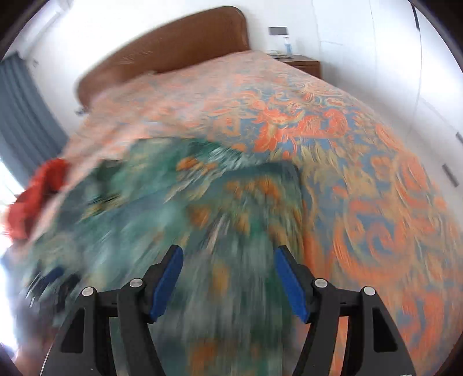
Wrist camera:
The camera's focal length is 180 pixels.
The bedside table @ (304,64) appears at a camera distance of 1.118 m.
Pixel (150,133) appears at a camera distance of 0.385 m.
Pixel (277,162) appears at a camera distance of 0.228 m.
